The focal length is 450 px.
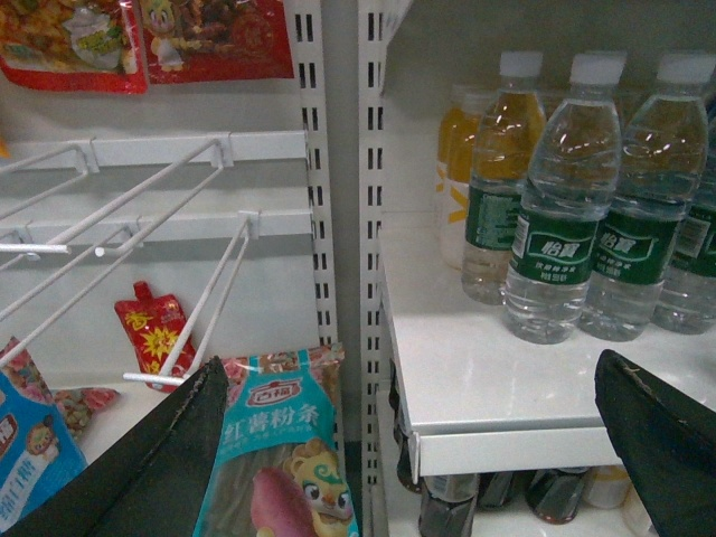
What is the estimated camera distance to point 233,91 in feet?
1.64

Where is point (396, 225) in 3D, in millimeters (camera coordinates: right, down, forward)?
(36, -74, 604)

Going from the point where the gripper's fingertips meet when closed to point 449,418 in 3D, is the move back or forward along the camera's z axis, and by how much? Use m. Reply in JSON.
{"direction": "forward", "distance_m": 0.222}

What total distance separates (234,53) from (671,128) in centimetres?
38.3

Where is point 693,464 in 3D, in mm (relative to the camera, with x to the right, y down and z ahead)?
(55, 31, 76)

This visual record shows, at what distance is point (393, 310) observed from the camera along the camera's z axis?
1.455 feet

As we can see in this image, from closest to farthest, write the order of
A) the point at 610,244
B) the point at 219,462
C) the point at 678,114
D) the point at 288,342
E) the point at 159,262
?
the point at 678,114
the point at 610,244
the point at 219,462
the point at 159,262
the point at 288,342

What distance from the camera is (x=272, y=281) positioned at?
0.64 meters

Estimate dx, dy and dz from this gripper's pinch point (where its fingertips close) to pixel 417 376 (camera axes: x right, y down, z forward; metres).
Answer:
(0.030, 0.055, 0.260)

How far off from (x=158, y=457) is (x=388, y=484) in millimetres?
589

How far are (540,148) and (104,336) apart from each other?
2.077 feet

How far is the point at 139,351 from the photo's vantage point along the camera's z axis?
2.130ft

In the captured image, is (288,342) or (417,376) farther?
(288,342)

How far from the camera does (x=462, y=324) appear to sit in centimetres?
41.8

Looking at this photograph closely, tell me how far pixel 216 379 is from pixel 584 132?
312 mm

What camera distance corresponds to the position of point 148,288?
2.026ft

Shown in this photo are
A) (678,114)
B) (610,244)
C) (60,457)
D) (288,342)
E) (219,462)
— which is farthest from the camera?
(288,342)

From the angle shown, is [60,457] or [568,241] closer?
[568,241]

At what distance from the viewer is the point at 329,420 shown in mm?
589

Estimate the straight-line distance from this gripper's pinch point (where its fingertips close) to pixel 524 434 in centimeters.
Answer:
25.3

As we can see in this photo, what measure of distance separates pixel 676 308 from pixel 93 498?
0.45m

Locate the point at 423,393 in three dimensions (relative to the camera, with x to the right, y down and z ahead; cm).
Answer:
(4.1, 8.7, 34.4)

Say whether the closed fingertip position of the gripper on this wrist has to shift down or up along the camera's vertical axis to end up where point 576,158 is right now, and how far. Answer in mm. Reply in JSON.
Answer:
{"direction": "up", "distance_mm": 109}

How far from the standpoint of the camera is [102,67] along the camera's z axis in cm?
44.3

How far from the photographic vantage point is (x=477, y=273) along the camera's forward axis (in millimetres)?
440

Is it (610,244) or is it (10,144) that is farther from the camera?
(10,144)

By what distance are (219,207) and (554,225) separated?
40.0 cm
